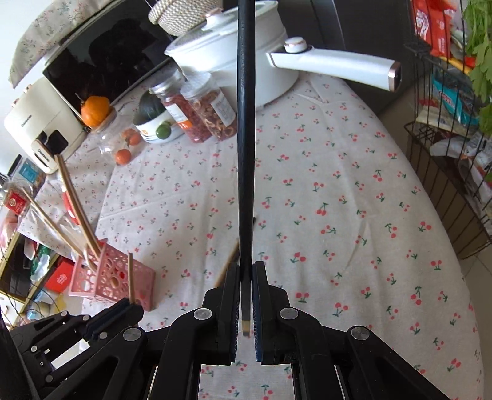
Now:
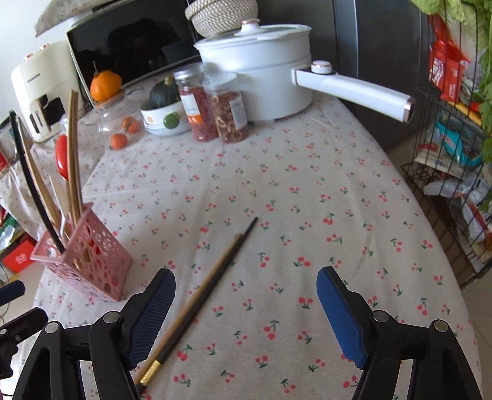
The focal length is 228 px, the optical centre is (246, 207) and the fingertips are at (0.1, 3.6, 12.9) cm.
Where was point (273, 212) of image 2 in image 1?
[269, 209]
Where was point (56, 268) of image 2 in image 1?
[91, 298]
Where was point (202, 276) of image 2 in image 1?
[213, 280]
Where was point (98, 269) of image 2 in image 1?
[126, 290]
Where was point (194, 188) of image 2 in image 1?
[197, 195]
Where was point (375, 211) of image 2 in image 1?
[370, 194]
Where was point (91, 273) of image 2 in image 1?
[121, 295]
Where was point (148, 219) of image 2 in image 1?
[161, 232]
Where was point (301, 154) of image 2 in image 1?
[292, 139]
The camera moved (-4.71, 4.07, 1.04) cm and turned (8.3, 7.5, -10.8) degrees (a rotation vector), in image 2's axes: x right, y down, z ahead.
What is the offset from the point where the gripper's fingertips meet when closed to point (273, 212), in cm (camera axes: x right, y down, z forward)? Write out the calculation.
Same point in image 1: (269, 209)
Lens distortion: small
With the camera's turn undone = (269, 209) rotated by (-8.3, -7.5, 10.8) degrees = (235, 244)
Shift in x = 235 - 273 = -38 px
Pixels from centre = 235 - 246 = -11 px
Depth = (focal length * move right - pixels from centre * move ahead) / shift = (228 * (-4.71) - (-11) * 1.04) / (-38) = (-1073.88 - (-11.44)) / (-38) = -1062.44 / (-38) = 28.0 cm
Right of the camera = (x - centre x) * depth / focal length = (273 - 246) * 28.0 / 228 = 3.3 cm
Down from the camera = (y - centre y) * depth / focal length = (212 - 207) * 28.0 / 228 = 0.6 cm
Offset = (right, down, depth) - fingertips = (3.3, 0.6, 28.0) - (0.1, 3.6, 12.9) = (3.2, -3.0, 15.1) cm
Between the fingers? no
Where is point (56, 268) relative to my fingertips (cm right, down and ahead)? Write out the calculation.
Same point in image 1: (91, 298)
Lens distortion: large, but it has little effect on this depth
With the camera's turn undone = (91, 298) rotated by (-8.3, -7.5, 10.8) degrees = (8, 312)
Shift in x = 8 - 56 = -48 px
Pixels from centre = 8 - 246 = -238 px
Depth = (focal length * move right - pixels from centre * move ahead) / shift = (228 * (-4.71) - (-238) * 1.04) / (-48) = (-1073.88 - (-247.52)) / (-48) = -826.36 / (-48) = 17.2 cm
Right of the camera ≈ -20.4 cm
Down from the camera ≈ 6.5 cm
Offset = (right, down, depth) - fingertips = (-20.4, 6.5, 17.2) - (0.1, 3.6, 12.9) = (-20.5, 2.9, 4.3) cm
Between the fingers? no
